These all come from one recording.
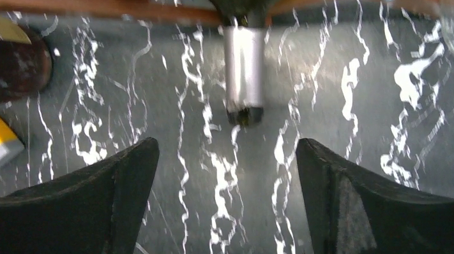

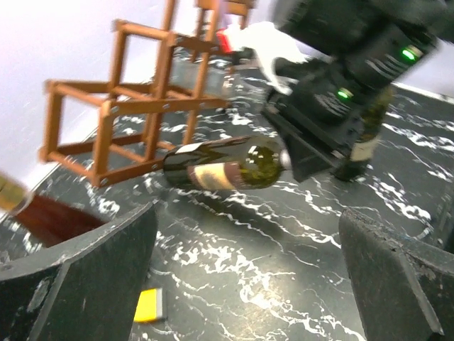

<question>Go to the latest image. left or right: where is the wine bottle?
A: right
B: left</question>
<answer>A: right</answer>
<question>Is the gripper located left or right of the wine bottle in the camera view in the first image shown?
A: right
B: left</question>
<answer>A: right</answer>
